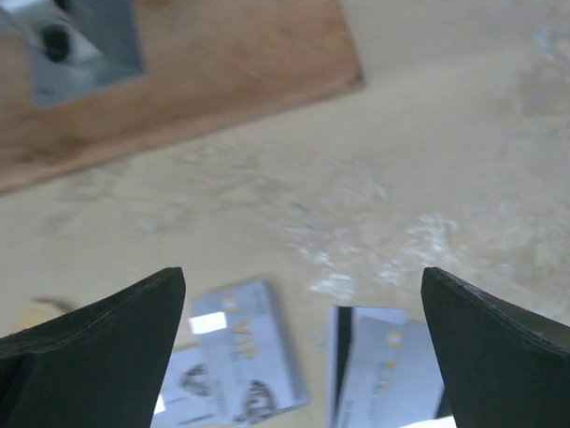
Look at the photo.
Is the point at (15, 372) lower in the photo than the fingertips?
Yes.
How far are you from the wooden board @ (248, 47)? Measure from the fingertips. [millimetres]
242 mm.
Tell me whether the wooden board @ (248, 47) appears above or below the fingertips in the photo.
Above.
